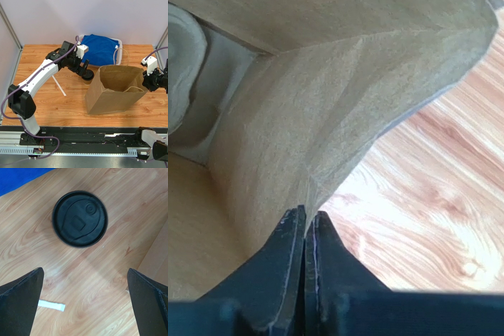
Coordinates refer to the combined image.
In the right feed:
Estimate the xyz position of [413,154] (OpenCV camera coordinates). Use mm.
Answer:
(70, -12, 426)

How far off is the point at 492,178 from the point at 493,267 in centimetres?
8.6

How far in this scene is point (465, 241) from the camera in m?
0.443

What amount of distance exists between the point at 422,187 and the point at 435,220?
0.109 ft

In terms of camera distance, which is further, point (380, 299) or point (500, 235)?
point (500, 235)

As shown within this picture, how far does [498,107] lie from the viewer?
0.433m

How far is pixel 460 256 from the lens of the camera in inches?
17.46

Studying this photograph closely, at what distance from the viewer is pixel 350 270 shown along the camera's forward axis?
0.311 feet

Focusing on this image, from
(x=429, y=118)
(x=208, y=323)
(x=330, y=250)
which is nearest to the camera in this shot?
(x=208, y=323)

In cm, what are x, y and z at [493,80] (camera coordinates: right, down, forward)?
(14.3, -8.0, 42.9)

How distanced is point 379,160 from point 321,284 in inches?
13.37

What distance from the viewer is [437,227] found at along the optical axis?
43.7 cm

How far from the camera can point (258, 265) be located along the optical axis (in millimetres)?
97

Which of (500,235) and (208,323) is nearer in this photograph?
(208,323)

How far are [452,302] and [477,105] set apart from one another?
1.371ft

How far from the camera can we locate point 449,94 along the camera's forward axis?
0.424 metres

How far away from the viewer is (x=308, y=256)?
104 mm
